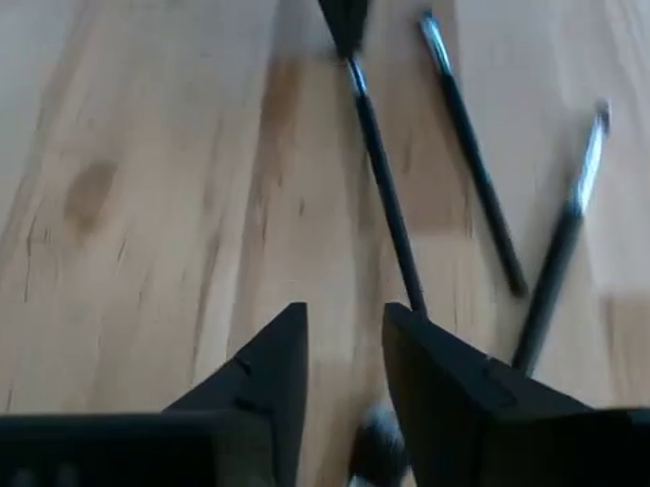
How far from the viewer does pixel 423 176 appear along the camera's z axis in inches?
7.04

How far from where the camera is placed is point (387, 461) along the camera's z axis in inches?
5.43

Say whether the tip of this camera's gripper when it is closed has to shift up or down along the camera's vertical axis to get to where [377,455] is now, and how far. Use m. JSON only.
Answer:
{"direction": "down", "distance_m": 0.049}

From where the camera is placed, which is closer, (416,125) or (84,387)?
(84,387)

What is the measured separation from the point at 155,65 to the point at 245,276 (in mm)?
114

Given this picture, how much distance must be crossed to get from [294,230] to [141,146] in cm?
7.7

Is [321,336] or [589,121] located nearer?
[321,336]

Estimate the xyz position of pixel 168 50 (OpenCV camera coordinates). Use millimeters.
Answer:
(-74, -91, 203)

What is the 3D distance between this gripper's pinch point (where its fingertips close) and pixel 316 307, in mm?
49

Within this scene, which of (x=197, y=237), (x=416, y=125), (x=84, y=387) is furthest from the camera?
(x=416, y=125)

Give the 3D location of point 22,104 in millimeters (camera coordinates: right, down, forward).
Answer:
(-136, -62, 190)

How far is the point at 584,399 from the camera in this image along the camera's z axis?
147 mm

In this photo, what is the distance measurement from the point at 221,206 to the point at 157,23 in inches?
4.27

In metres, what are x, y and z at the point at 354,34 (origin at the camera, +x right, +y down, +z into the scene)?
(0.013, -0.092, 0.192)

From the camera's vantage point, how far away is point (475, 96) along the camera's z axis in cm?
19.5

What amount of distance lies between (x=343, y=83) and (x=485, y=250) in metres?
0.096

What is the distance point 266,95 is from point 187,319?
10.4cm

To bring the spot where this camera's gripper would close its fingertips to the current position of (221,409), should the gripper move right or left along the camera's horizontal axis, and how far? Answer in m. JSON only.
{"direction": "left", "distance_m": 0.020}

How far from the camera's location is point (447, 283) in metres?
0.161

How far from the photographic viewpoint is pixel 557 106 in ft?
0.635

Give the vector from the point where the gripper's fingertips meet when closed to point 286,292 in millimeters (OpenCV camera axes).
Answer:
(-21, 0, 50)

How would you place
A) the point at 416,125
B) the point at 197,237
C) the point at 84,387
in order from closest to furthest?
1. the point at 84,387
2. the point at 197,237
3. the point at 416,125

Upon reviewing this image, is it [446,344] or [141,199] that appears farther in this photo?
[141,199]

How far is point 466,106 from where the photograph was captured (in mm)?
192

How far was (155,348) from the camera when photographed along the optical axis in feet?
0.493

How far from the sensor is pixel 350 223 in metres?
0.170

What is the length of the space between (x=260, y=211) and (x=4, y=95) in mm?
134
